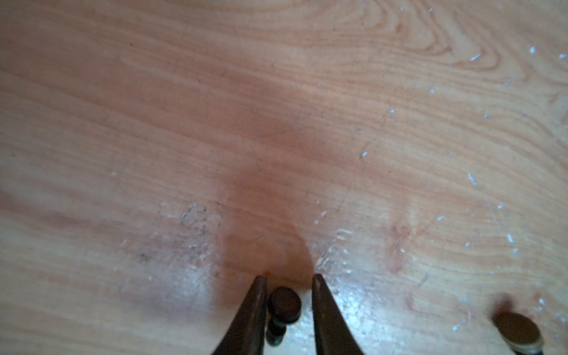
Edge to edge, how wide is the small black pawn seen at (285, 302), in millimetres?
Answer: 12 mm.
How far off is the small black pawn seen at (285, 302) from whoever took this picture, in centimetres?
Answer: 8.9 cm.
